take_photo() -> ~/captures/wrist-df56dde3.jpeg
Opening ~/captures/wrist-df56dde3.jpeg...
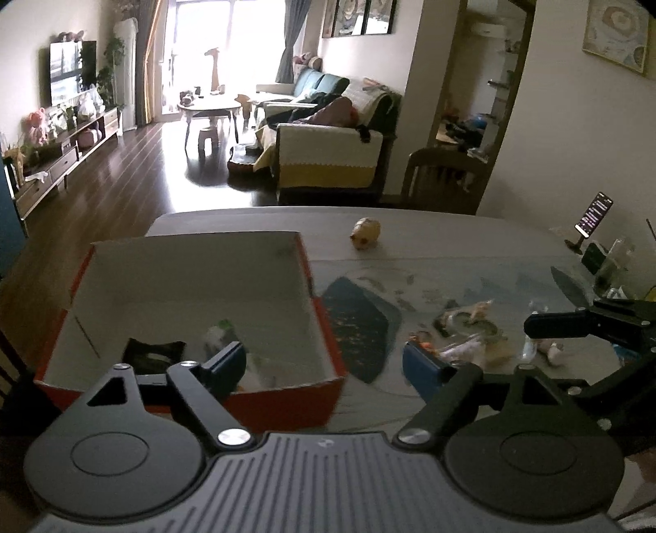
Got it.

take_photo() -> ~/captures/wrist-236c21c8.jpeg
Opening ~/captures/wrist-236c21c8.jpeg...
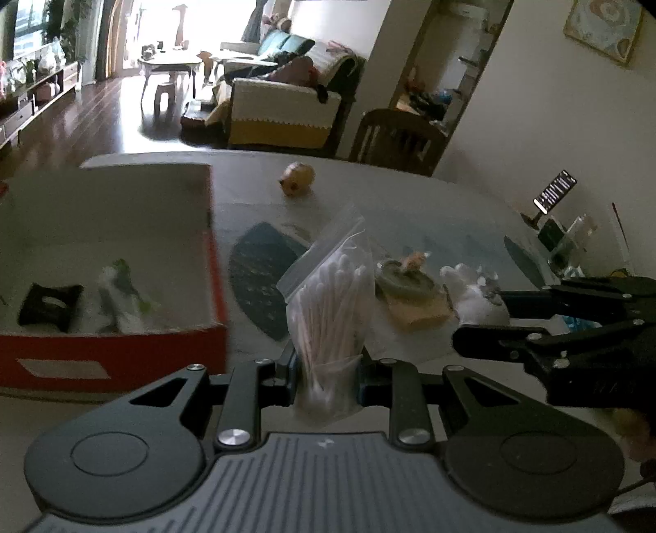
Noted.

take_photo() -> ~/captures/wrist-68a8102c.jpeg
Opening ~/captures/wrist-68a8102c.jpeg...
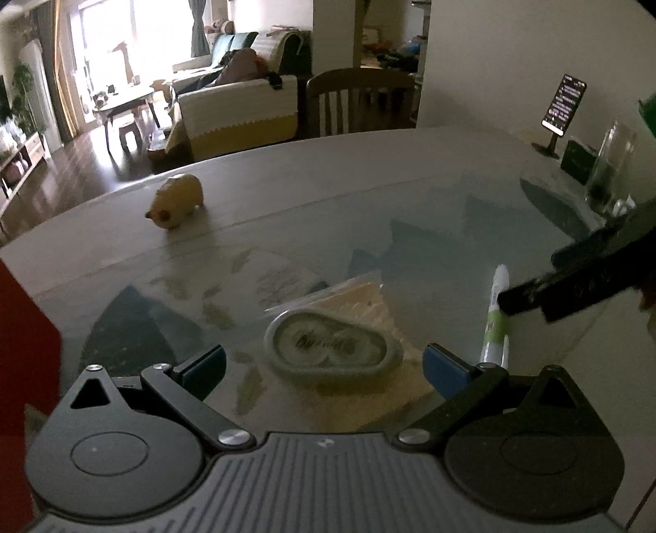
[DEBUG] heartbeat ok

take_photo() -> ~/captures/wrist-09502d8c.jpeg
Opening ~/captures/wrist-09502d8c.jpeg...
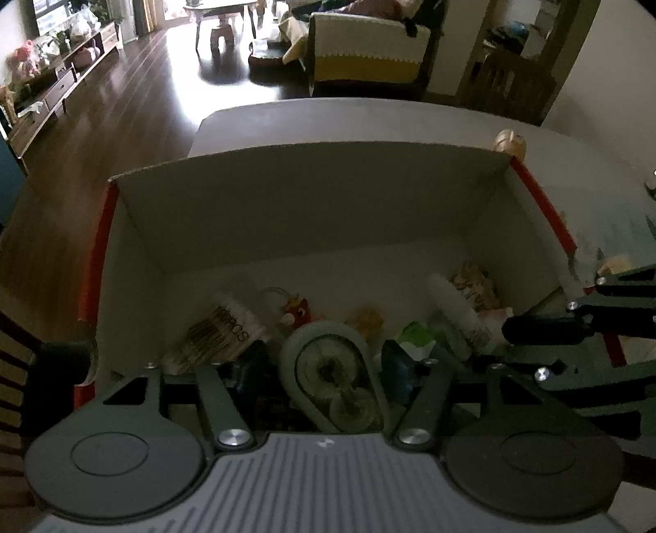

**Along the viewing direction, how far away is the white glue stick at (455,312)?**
approximately 0.186 meters

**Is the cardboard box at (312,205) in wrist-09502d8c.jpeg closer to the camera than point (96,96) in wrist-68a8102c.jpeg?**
yep

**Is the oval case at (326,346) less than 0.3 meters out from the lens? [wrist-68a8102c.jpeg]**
yep

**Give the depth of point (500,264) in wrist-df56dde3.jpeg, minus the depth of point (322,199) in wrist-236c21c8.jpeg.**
0.084 meters

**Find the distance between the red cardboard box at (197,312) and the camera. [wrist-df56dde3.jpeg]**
approximately 0.400 meters

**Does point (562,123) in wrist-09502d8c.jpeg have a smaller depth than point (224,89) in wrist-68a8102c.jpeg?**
yep

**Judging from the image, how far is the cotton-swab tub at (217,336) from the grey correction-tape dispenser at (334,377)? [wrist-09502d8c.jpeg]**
approximately 0.082 meters

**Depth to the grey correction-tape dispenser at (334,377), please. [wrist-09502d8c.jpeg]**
approximately 0.151 meters

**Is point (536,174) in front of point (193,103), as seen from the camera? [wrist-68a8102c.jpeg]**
yep

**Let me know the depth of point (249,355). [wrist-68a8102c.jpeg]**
approximately 0.223 meters

